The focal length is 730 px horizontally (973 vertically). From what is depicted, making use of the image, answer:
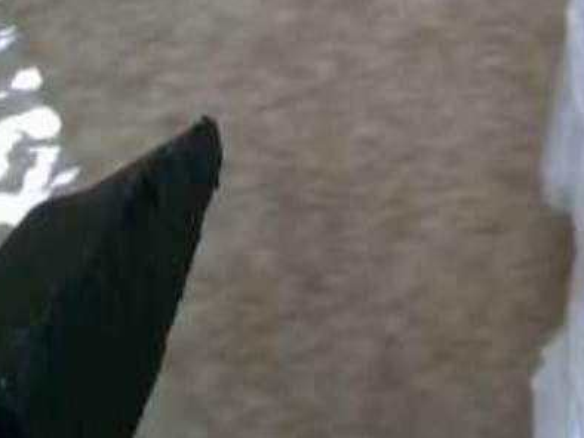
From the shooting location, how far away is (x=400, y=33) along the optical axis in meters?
0.145

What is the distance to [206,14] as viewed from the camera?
154mm

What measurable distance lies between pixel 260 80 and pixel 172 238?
0.144 ft

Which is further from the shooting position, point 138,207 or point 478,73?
point 478,73

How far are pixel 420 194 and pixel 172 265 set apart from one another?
0.048 metres

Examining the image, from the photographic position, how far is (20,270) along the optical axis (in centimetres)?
9.1

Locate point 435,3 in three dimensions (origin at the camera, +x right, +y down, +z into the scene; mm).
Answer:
(29, -33, 145)

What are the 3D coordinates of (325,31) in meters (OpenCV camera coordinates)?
(0.007, -0.029, 0.148)

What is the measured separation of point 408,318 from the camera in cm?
13.2

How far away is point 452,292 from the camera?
5.17 inches

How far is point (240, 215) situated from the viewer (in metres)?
0.143

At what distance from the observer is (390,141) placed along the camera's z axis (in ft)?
0.460

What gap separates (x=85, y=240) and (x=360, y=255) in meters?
0.056

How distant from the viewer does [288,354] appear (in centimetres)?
13.5

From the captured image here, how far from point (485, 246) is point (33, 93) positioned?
9.2cm

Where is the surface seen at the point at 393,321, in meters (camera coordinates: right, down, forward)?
(0.019, 0.014, 0.132)

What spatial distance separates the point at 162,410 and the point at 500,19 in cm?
8.5

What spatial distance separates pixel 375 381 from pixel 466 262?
0.075 ft

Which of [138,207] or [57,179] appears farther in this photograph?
[57,179]

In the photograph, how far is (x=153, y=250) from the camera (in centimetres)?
10.7

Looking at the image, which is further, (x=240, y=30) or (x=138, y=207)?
(x=240, y=30)
